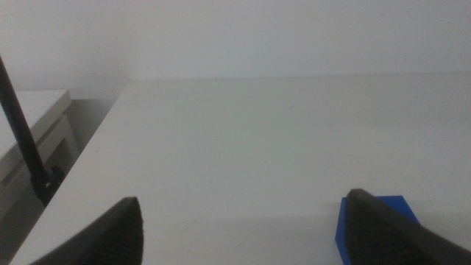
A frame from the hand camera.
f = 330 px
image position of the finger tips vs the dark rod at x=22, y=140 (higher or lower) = Lower.
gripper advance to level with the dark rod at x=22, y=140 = 27.8 centimeters.
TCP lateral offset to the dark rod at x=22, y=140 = Left by 26.3 centimeters.
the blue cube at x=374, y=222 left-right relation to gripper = Right.
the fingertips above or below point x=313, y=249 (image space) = Above.
